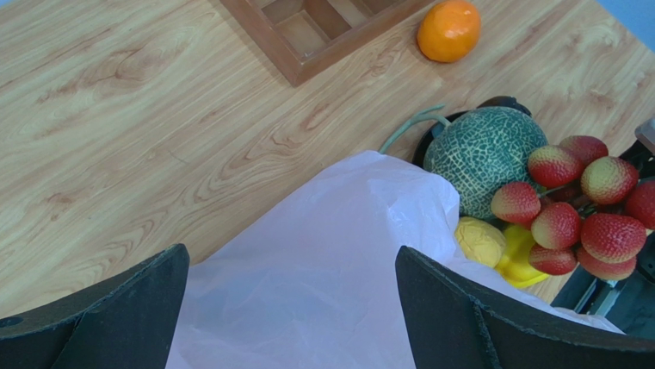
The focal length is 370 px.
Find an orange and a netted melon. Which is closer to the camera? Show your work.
Orange: pixel (449, 29), depth: about 47.6 cm
Netted melon: pixel (485, 156), depth: about 34.4 cm
Comparison: 34.4 < 47.6
Closer: netted melon
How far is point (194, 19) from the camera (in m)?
0.473
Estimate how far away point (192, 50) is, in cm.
46.0
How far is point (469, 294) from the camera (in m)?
0.095
